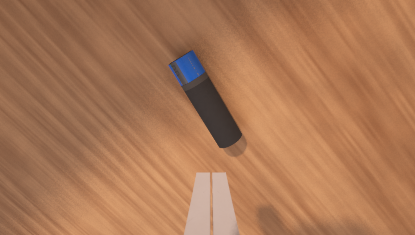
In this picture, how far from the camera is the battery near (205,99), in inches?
6.4 in
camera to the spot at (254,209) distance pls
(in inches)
8.3 in
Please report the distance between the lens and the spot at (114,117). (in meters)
0.197 m
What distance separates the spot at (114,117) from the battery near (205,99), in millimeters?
77 mm
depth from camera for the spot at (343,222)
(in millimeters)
204 mm
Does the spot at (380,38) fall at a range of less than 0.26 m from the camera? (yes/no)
Yes
